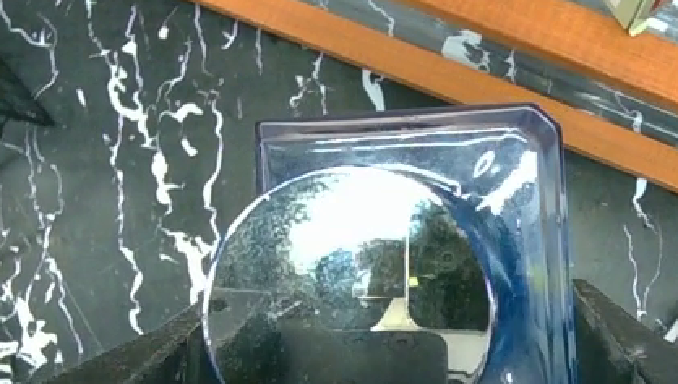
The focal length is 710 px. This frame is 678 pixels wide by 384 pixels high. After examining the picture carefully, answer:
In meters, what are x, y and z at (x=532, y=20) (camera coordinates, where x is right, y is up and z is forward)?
(0.064, 0.057, 0.228)

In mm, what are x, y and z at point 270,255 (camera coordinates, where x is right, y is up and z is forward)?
(-9, -9, 104)

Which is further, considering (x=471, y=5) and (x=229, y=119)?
(x=229, y=119)

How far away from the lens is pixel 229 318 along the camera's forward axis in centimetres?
10.4

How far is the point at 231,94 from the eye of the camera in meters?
0.412

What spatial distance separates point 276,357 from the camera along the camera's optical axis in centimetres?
10.2

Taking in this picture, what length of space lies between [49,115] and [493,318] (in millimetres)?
386

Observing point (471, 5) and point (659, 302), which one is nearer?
point (471, 5)

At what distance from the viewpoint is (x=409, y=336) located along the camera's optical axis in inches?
3.83

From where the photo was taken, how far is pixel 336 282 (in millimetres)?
101

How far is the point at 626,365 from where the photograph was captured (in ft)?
0.299

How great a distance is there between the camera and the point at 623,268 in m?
0.365

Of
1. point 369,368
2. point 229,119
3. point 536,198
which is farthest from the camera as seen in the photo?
point 229,119

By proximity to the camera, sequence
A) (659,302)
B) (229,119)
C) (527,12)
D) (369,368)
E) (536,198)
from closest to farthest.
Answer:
(369,368)
(536,198)
(527,12)
(659,302)
(229,119)

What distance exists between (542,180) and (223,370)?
6.3 centimetres

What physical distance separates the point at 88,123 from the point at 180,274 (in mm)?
102

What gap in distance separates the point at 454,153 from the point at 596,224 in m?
0.270

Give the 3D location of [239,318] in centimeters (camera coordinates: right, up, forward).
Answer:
(-1.4, -1.8, 10.4)

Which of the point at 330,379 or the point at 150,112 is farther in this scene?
the point at 150,112

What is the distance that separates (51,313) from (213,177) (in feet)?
0.390

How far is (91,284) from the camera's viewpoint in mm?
417

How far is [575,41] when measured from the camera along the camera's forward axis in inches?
8.83
